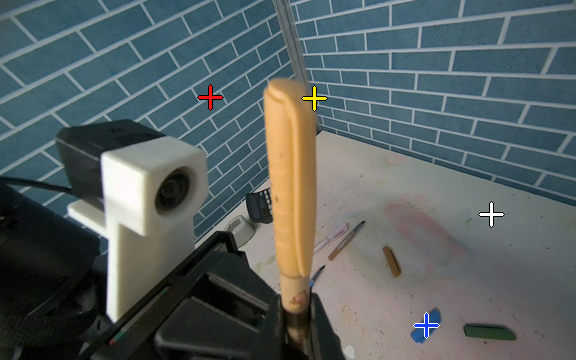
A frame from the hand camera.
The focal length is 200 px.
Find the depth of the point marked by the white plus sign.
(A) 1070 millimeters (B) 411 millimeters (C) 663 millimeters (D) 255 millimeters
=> B
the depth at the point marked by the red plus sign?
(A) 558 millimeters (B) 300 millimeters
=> A
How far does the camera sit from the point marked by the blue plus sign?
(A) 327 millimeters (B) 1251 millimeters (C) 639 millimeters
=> A
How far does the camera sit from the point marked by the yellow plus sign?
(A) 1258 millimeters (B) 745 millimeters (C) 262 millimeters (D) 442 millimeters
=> B
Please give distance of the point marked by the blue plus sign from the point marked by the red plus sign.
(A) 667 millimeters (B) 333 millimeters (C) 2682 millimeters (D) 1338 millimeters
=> A
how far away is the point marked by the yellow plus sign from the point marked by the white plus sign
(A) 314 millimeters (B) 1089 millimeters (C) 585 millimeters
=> C
